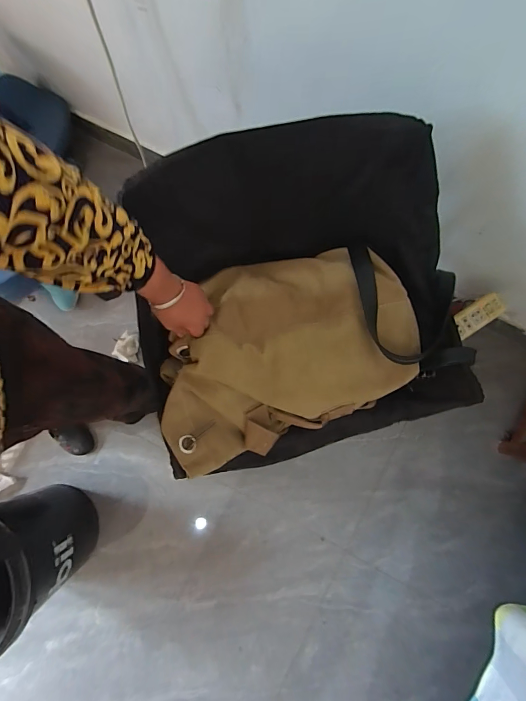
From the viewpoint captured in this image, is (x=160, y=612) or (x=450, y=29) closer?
(x=450, y=29)

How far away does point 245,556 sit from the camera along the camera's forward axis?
3.390 feet

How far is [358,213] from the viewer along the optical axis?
60.0cm

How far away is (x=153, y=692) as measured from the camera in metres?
1.00

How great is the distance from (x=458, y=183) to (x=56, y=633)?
5.203 ft

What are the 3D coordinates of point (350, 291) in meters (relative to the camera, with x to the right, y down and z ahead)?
(0.155, -0.105, 0.622)

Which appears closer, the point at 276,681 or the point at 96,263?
the point at 96,263

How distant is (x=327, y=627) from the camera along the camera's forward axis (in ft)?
3.36

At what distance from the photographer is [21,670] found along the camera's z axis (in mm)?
1010

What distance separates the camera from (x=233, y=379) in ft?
1.98

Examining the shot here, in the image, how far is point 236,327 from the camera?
1.990 feet

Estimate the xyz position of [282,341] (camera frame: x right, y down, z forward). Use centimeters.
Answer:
(3.4, -1.6, 61.1)

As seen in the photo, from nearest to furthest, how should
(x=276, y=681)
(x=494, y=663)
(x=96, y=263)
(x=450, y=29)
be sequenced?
(x=96, y=263)
(x=450, y=29)
(x=494, y=663)
(x=276, y=681)

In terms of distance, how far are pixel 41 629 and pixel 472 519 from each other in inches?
51.74

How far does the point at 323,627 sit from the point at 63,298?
127.3 centimetres

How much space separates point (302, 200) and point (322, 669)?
4.096 ft

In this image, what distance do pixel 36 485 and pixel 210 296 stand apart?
926 millimetres

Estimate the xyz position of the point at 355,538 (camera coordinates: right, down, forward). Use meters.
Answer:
(0.275, 0.560, 1.040)

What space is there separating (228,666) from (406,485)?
736 millimetres

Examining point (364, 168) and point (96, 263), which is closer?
point (96, 263)

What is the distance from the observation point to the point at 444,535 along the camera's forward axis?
102.2 centimetres

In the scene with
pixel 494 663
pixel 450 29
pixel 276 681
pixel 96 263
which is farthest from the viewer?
pixel 276 681

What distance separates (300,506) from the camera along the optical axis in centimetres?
105.0
